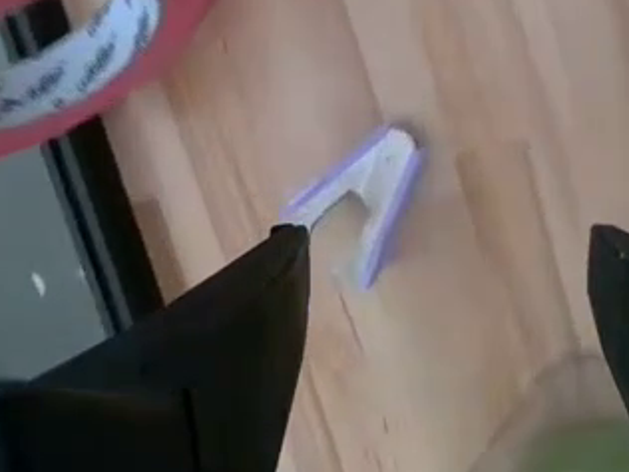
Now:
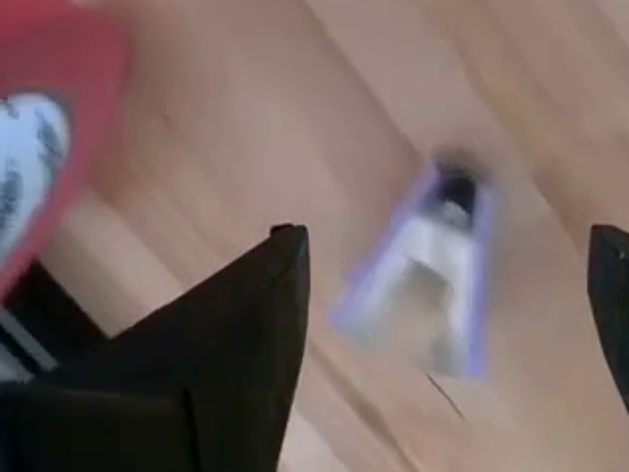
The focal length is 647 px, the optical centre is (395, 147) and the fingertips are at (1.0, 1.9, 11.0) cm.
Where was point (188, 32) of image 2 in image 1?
out of view
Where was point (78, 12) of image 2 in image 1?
out of view
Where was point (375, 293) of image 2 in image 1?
[317, 208]
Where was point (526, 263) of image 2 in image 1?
[436, 223]
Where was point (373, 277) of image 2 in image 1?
[319, 196]
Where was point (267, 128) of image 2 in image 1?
[287, 69]
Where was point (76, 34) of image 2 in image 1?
out of view
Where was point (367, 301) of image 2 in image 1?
[309, 213]
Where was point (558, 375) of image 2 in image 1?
[435, 319]
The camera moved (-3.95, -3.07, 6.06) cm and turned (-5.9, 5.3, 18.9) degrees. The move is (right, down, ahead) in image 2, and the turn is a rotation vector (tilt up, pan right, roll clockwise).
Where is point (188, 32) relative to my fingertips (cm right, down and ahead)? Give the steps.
Same point in image 1: out of view, so can't triangulate
Depth ~ 17.2 cm
Right of the camera = (x - centre x) * depth / focal length = (188 - 395) * 17.2 / 647 = -5.5 cm
Down from the camera = (y - centre y) * depth / focal length = (32 - 147) * 17.2 / 647 = -3.1 cm
Offset = (right, down, depth) - fingertips = (-5.5, -3.1, 17.2) - (1.0, 1.9, 11.0) = (-6.5, -5.0, 6.2) cm
Is that point where the fingertips would close? no
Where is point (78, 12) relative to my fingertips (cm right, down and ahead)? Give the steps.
Same point in image 1: out of view, so can't triangulate
Depth ~ 13.5 cm
Right of the camera = (x - centre x) * depth / focal length = (78 - 395) * 13.5 / 647 = -6.6 cm
Down from the camera = (y - centre y) * depth / focal length = (12 - 147) * 13.5 / 647 = -2.8 cm
Offset = (right, down, depth) - fingertips = (-6.6, -2.8, 13.5) - (1.0, 1.9, 11.0) = (-7.6, -4.7, 2.5) cm
Is that point where the fingertips would close? no
